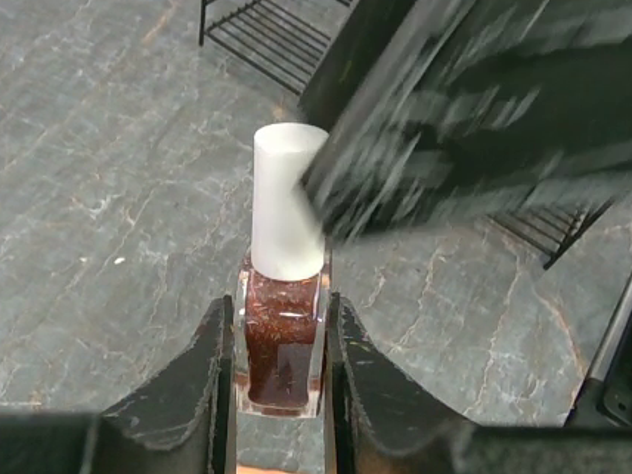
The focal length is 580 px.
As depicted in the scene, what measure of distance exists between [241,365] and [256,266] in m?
0.022

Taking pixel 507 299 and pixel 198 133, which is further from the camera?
pixel 198 133

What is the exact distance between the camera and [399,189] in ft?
0.281

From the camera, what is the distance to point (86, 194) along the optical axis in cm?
48.5

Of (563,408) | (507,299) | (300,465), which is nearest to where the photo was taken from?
(300,465)

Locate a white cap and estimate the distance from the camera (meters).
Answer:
(287, 208), 0.112 meters

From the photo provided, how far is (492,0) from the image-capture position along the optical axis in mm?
70

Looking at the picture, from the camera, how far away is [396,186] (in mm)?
85

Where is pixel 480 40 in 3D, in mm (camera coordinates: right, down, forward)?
(20, -24, 73)

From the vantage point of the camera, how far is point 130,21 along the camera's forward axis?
624 millimetres

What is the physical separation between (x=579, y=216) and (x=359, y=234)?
536 millimetres

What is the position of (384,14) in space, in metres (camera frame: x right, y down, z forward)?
(0.013, -0.041, 0.107)

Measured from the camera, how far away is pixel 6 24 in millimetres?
584

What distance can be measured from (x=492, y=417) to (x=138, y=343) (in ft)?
0.897

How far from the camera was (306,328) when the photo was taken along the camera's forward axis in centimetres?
12.0

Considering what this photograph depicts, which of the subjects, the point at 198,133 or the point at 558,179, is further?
the point at 198,133

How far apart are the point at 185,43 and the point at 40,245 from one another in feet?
0.943

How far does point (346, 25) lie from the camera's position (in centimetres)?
11.1
